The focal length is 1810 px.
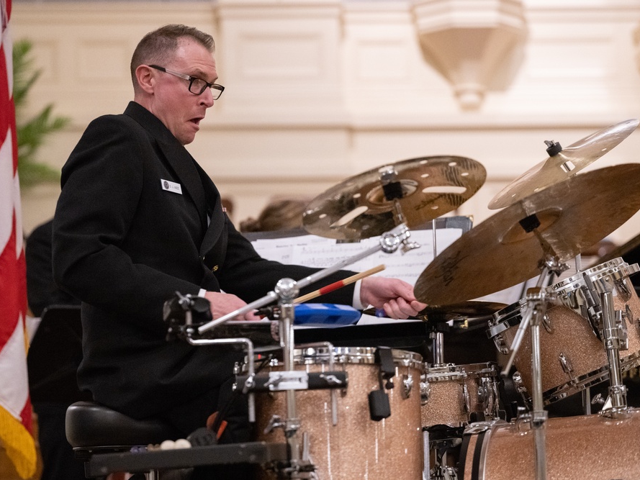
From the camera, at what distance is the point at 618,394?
530 centimetres

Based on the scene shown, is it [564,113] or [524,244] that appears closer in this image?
[524,244]

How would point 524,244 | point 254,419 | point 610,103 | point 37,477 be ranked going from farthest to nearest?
point 610,103 > point 37,477 > point 524,244 > point 254,419

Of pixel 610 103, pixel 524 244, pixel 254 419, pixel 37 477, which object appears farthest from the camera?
pixel 610 103

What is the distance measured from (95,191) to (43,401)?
393 cm

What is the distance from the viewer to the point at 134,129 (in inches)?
213

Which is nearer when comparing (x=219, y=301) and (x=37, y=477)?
(x=219, y=301)

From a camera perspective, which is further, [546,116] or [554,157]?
[546,116]

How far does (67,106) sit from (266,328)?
822 cm

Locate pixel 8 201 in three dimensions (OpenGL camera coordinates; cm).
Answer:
(-129, 16, -753)

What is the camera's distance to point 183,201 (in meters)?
5.55

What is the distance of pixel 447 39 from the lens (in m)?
12.8

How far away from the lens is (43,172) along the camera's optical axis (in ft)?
40.6

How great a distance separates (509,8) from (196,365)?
26.6 ft

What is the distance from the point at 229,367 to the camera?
5213 millimetres

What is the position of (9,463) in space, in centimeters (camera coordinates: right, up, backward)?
(-183, -132, -1072)

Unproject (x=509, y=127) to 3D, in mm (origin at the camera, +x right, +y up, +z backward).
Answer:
(1348, 805, -12897)

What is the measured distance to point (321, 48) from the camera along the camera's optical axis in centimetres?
1288

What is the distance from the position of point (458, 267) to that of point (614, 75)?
320 inches

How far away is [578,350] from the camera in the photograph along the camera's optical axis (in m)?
5.69

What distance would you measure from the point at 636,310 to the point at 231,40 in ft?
23.9

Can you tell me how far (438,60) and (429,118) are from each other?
0.53m

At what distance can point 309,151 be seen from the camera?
12649 millimetres
